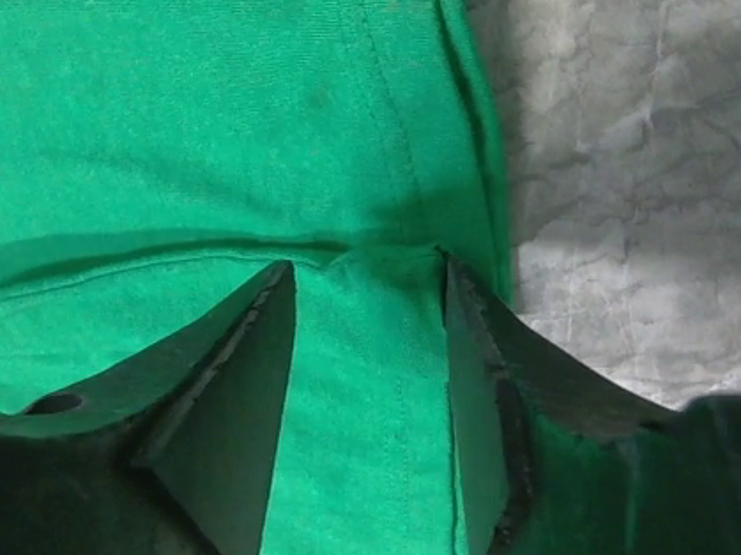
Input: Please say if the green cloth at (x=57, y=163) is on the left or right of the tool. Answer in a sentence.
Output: To reach the green cloth at (x=57, y=163), the hand has to go left.
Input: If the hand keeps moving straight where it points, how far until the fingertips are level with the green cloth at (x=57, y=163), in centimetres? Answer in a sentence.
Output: Counting only the direction the gripper points, the green cloth at (x=57, y=163) is ahead of the jaw tips by 4.3 cm.
